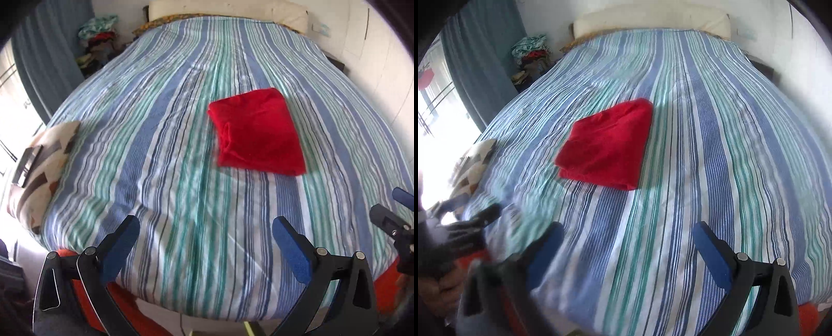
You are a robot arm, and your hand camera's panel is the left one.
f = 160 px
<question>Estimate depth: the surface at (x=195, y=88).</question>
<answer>about 48.0 centimeters</answer>
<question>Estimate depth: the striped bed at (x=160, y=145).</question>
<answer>about 34.8 centimeters</answer>
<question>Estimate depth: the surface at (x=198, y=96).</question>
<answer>about 44.9 centimeters</answer>
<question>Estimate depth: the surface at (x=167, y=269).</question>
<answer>about 21.0 centimeters</answer>
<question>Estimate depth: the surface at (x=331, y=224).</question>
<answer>about 23.1 centimeters</answer>
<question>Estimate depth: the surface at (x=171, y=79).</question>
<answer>about 53.5 centimeters</answer>
